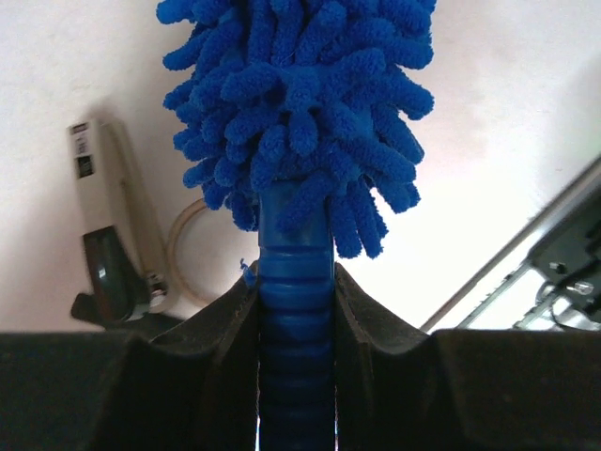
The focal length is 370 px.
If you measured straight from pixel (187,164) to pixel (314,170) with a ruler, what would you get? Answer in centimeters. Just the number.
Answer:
20.1
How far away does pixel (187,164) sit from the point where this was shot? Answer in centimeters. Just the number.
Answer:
28.6
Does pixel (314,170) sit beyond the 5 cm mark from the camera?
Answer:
yep
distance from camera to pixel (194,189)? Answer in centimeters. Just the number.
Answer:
28.7
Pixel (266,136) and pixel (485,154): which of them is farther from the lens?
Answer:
pixel (485,154)
